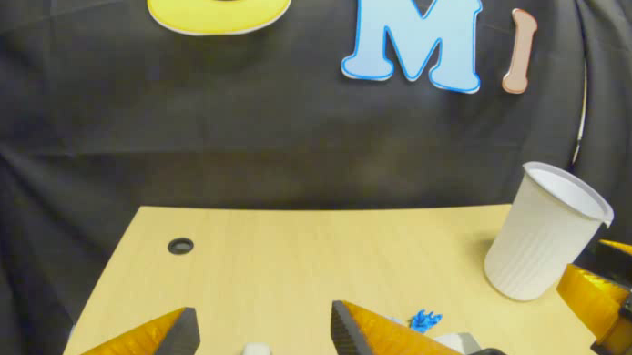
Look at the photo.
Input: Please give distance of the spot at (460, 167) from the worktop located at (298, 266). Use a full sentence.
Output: The real-world distance between the spot at (460, 167) and the worktop located at (298, 266) is approximately 23.7 inches.
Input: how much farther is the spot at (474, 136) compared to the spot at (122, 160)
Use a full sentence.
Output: The camera's distance to the spot at (474, 136) is greater than its distance to the spot at (122, 160) by 9.1 inches.
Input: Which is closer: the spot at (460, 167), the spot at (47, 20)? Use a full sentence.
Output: Depth-wise, of the spot at (460, 167) and the spot at (47, 20), the nearer is the spot at (47, 20).
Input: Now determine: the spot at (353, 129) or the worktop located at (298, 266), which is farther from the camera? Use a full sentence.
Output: Out of the spot at (353, 129) and the worktop located at (298, 266), the one further from the camera is the spot at (353, 129).
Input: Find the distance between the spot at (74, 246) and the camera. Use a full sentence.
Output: The spot at (74, 246) sits 23.3 inches from the camera.
